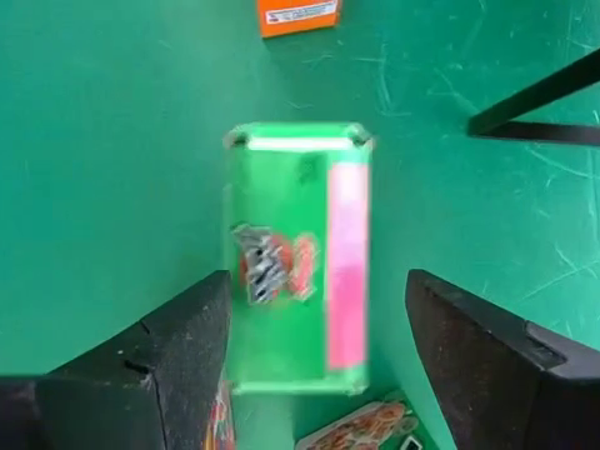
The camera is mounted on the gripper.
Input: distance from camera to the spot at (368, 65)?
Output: 9.0 inches.
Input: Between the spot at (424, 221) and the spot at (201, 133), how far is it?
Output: 5.3 inches.
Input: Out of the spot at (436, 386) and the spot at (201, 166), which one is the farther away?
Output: The spot at (201, 166).
